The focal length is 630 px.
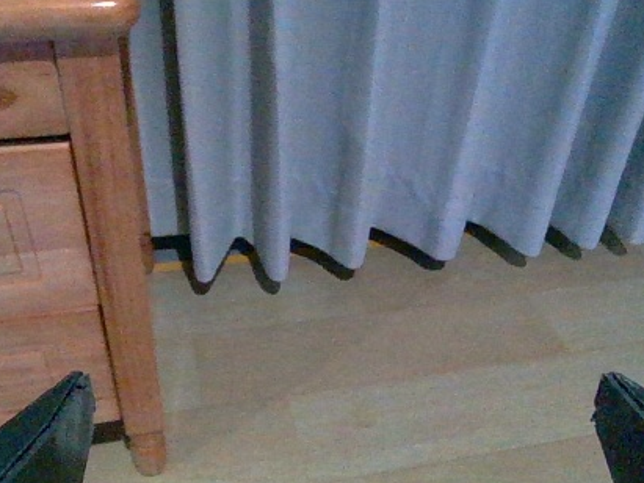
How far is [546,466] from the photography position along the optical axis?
71.6 centimetres

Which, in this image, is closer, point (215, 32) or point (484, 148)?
point (215, 32)

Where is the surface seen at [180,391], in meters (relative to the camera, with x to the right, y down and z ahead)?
(-0.176, 0.187, 0.766)

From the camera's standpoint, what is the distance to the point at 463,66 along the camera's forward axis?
0.81m

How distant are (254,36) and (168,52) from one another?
0.11 m

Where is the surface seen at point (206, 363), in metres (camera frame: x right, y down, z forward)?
(-0.152, 0.159, 0.807)

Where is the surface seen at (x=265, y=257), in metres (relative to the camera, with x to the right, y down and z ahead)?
(-0.081, 0.024, 0.890)

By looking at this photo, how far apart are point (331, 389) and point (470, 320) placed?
245mm

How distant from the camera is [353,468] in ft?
2.29

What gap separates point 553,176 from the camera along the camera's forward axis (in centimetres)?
90.4

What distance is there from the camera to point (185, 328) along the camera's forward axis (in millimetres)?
854

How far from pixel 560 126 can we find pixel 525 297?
257 mm

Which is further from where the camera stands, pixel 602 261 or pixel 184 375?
pixel 602 261

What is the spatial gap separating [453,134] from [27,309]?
1.952 feet

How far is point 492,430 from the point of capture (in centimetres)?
75.2

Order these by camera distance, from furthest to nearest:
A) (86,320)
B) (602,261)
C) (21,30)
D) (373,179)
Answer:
(602,261), (373,179), (86,320), (21,30)

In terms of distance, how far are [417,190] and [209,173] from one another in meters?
0.31

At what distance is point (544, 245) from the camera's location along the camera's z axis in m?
1.06

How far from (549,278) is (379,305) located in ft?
0.93

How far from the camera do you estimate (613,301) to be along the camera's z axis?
954 millimetres

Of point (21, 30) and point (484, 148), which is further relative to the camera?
point (484, 148)

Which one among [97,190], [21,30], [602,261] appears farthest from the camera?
[602,261]

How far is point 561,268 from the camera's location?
101.4 cm
